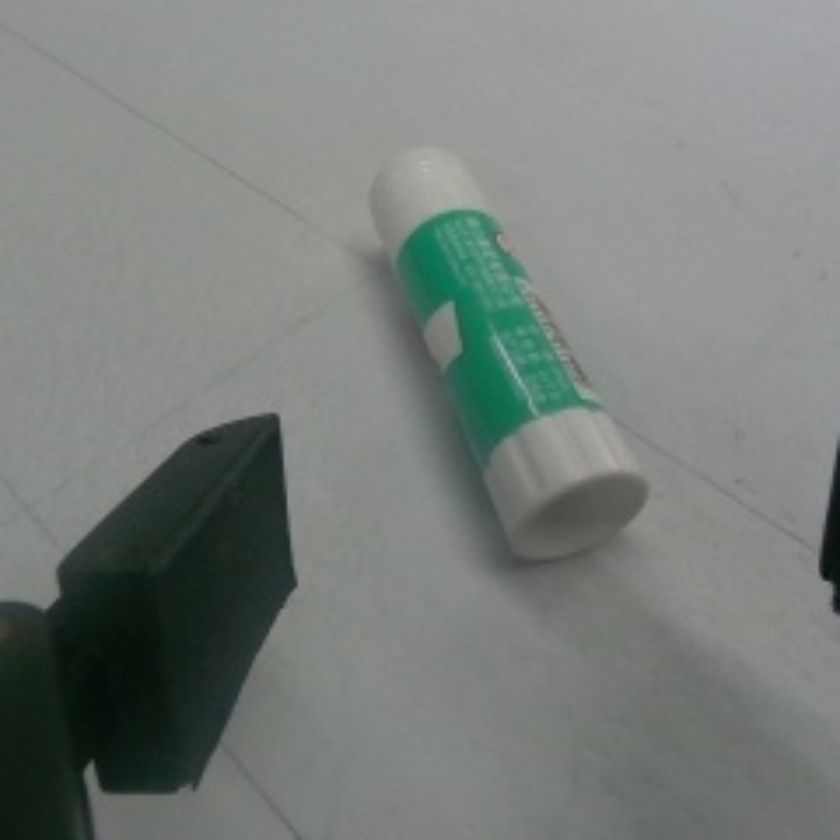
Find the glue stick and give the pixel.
505,372
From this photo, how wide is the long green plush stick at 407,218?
no long green plush stick in this image
